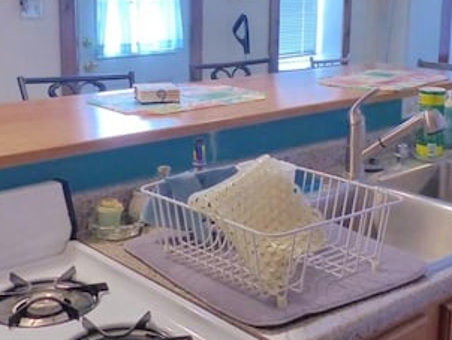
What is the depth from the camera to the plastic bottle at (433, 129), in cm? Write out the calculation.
Edge pixels: (430, 87), (429, 159)
Physical size parallel to the image plane ≈ 22.3 cm
Apparent size = √((430 - 429)² + (159 - 87)²) = 72 px
Focal length ≈ 690 px
Distance from the camera = focal length × physical size / apparent size = 690 × 22.3 / 72 = 213.7 cm
